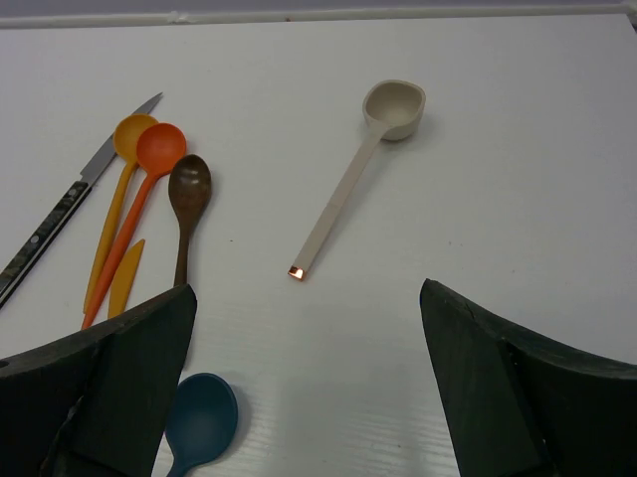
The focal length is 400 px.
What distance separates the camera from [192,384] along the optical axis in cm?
21.4

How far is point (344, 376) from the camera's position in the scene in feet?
0.720

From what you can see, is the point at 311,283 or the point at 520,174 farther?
the point at 520,174

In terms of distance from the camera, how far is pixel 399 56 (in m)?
0.381

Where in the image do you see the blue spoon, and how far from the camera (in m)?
(202, 422), 0.208 m

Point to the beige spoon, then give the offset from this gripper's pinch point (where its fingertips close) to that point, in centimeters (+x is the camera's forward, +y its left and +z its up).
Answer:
(358, 168), offset (14.1, -3.3, 7.3)

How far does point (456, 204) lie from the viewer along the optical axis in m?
0.276

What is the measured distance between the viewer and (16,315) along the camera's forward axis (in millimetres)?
263

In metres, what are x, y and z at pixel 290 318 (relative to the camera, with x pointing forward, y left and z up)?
(0.241, 0.019, -0.047)

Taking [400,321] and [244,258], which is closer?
[400,321]

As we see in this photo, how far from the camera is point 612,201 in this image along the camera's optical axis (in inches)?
10.42

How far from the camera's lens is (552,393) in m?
0.065

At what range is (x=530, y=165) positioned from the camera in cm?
28.9

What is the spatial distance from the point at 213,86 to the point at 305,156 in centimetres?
14.1

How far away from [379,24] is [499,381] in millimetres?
424

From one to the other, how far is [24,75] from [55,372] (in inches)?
19.75

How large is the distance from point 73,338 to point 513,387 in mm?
100

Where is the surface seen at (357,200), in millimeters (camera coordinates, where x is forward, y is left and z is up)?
(287, -27, 30)

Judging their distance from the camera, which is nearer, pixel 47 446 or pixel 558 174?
pixel 47 446
